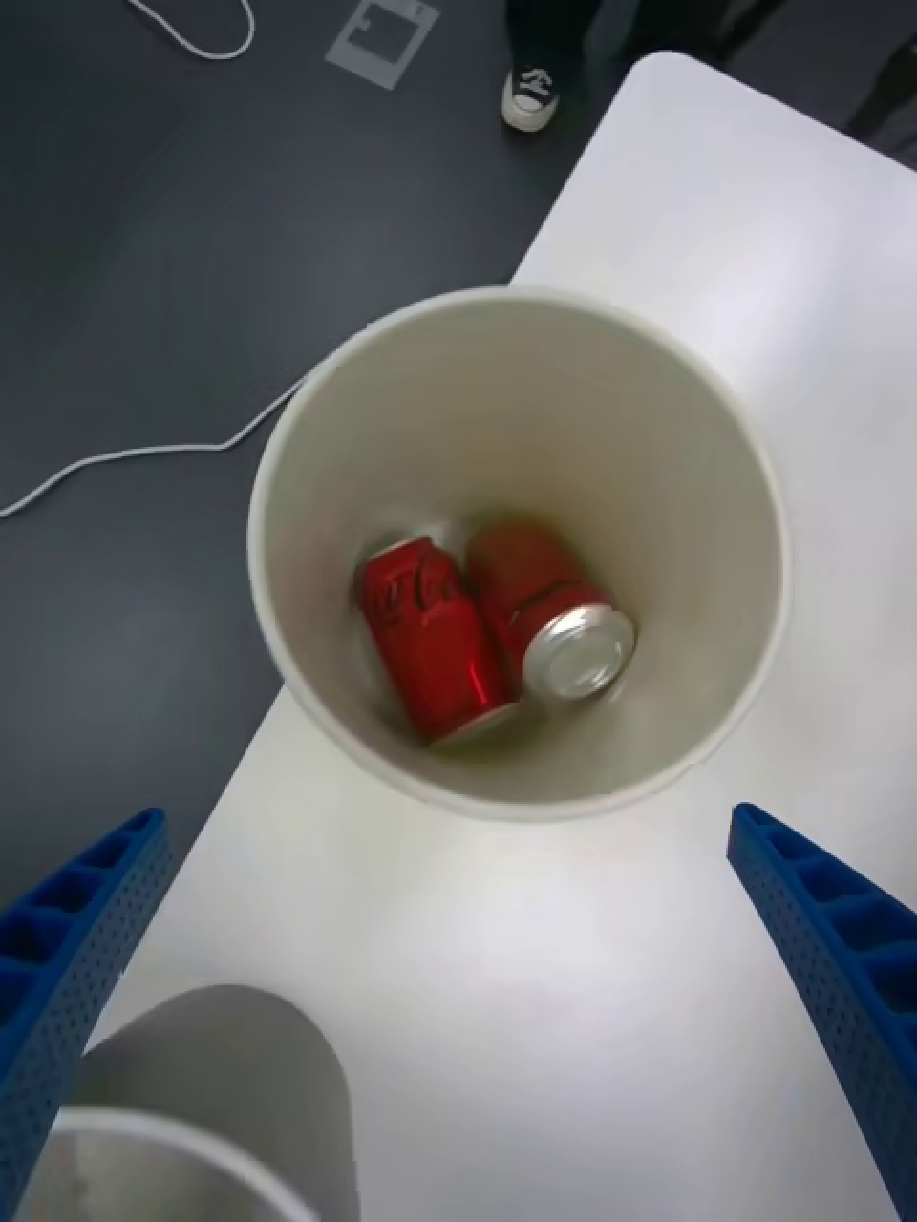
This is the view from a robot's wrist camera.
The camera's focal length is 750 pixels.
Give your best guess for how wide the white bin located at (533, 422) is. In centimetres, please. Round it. 20 cm.
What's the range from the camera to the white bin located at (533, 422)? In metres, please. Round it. 0.37 m.
